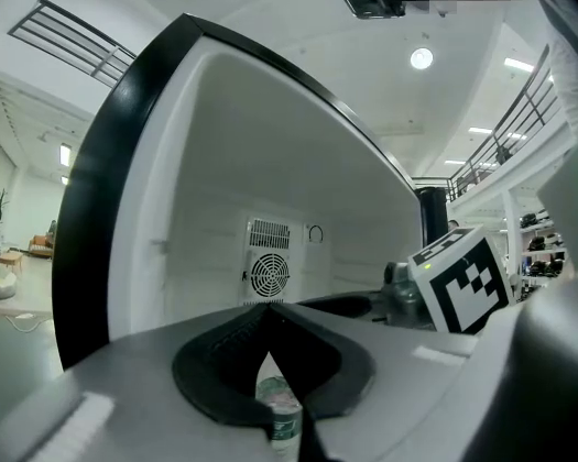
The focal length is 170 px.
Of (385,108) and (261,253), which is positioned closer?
(261,253)

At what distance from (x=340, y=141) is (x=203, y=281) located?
259mm

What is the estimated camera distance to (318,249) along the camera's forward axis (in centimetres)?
39.4

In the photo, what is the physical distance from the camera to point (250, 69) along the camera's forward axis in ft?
0.236

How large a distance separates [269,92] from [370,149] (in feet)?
0.367

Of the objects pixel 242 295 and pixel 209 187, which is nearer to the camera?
pixel 209 187

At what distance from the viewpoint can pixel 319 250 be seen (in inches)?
15.53

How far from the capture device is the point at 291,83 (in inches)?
3.43

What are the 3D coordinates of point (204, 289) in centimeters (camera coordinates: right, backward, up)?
(-13.0, -23.1, -9.4)

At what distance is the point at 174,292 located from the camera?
202mm

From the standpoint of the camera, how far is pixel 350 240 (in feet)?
1.249

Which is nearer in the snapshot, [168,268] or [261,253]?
[168,268]

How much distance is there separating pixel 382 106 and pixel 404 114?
0.941 m

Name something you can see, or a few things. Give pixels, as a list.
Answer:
- small green-labelled bottle (280, 417)

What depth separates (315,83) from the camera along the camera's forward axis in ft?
0.335

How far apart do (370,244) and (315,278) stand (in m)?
0.143

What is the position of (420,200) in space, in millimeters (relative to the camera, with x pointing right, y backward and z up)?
(253, -278, 54)

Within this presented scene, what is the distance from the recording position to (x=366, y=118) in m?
5.038
